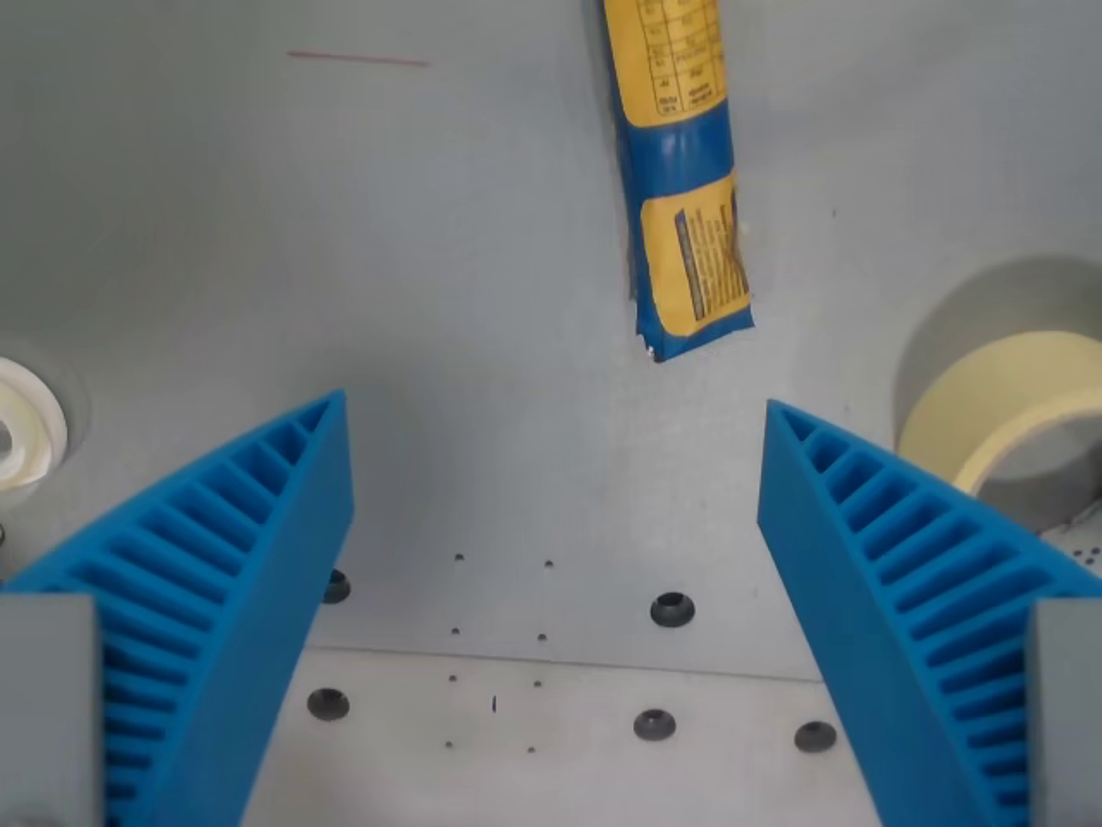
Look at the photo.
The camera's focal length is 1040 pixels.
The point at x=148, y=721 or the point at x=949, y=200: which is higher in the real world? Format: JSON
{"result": "point at x=148, y=721"}
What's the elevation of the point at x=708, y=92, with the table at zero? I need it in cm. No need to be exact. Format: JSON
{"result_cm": 3}
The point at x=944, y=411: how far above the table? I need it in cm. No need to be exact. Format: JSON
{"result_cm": 2}
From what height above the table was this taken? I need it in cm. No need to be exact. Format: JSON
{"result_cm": 35}
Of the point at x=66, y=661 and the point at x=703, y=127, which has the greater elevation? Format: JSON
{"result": "point at x=66, y=661"}
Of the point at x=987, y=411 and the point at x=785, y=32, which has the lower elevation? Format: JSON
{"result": "point at x=785, y=32"}
